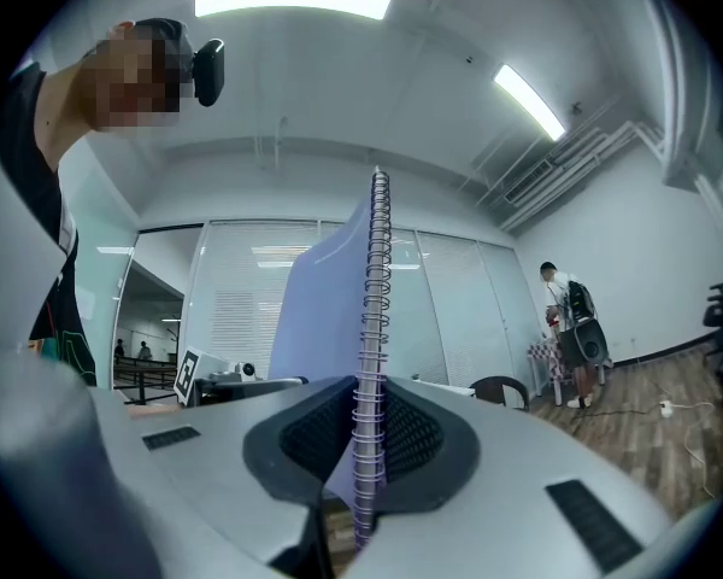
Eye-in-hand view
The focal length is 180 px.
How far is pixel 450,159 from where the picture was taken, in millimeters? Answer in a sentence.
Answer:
In this image, the depth of pixel 450,159 is roughly 2073 millimeters.
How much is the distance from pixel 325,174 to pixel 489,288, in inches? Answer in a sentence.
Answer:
Measured in 3D, the distance from pixel 325,174 to pixel 489,288 is 98.5 inches.
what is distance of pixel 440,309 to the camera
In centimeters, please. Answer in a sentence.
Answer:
Pixel 440,309 is at a depth of 170.6 centimeters.
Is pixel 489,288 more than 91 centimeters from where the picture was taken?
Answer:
Yep
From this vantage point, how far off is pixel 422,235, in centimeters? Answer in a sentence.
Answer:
The range from the camera to pixel 422,235 is 201.5 centimeters.
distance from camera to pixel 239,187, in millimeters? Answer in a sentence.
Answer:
The distance between the lens and pixel 239,187 is 1600 millimeters.
